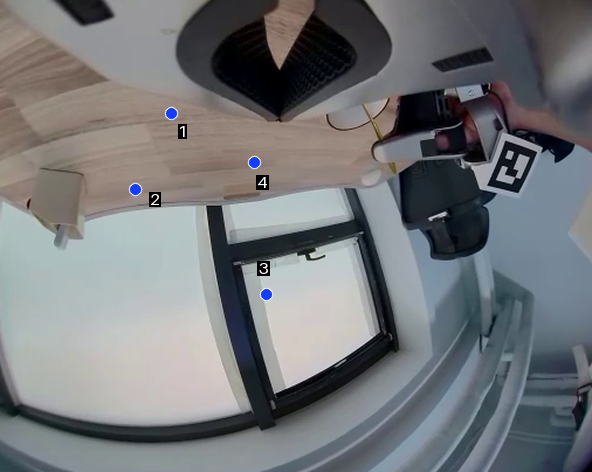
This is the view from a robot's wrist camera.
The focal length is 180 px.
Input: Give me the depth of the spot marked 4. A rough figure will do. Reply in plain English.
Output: Somewhere near 368 mm.
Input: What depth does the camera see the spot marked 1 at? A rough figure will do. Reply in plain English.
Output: 172 mm from the camera.
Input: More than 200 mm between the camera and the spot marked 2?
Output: Yes.
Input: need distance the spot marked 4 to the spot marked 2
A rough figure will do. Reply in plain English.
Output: I get 294 mm.
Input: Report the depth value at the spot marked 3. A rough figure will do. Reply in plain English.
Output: 860 mm.
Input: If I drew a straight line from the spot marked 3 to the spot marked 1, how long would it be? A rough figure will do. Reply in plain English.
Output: Straight line: 829 mm.
